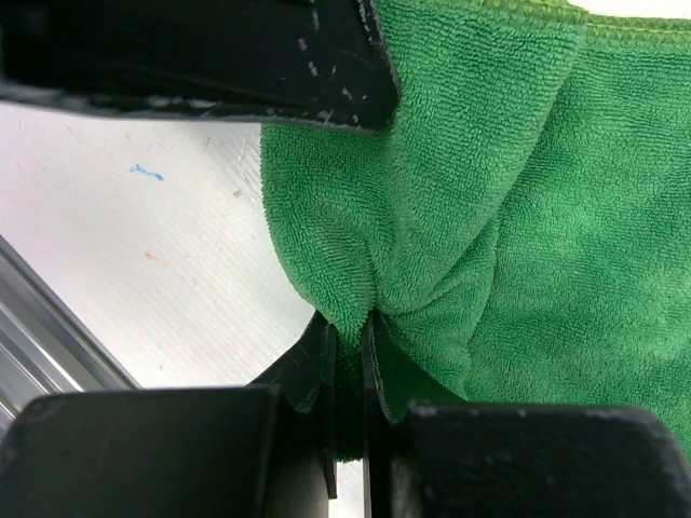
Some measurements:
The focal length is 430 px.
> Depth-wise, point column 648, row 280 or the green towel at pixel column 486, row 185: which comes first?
The green towel at pixel column 486, row 185
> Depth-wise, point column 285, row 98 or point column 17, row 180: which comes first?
Point column 285, row 98
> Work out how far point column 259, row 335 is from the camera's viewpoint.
Approx. 18.7 cm
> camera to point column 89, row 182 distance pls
Approx. 18.8 cm
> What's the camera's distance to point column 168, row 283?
Approx. 19.1 cm
